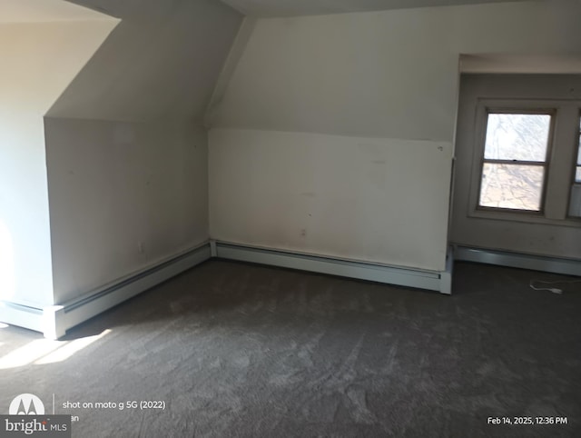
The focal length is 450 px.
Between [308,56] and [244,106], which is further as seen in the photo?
[244,106]

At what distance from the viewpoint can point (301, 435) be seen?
2145 millimetres

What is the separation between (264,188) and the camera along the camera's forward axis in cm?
459

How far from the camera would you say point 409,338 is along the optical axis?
10.2ft

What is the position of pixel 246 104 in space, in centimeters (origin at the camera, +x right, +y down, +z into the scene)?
(-41, -108, 425)

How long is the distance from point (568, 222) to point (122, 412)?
4313mm

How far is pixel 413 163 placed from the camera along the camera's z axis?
394cm

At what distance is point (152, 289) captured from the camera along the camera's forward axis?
12.8 ft

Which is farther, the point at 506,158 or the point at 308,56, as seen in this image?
the point at 506,158

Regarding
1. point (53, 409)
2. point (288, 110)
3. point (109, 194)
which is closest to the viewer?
point (53, 409)

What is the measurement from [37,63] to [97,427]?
7.09ft

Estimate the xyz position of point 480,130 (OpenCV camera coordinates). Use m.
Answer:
(1.96, -0.91, 4.66)

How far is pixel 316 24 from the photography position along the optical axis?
342 cm

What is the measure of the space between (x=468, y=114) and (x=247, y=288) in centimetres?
286

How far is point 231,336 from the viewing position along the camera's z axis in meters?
3.11

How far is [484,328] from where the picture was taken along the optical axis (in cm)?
327

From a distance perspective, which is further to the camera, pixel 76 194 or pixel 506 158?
pixel 506 158

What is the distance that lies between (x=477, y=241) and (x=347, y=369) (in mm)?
2785

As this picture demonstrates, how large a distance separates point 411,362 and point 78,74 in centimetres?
269

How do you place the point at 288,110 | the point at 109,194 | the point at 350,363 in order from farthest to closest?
the point at 288,110, the point at 109,194, the point at 350,363

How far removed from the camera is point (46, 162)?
9.52ft

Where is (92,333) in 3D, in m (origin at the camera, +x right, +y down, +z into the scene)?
(-1.36, 0.78, 3.11)

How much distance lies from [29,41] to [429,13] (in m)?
2.64
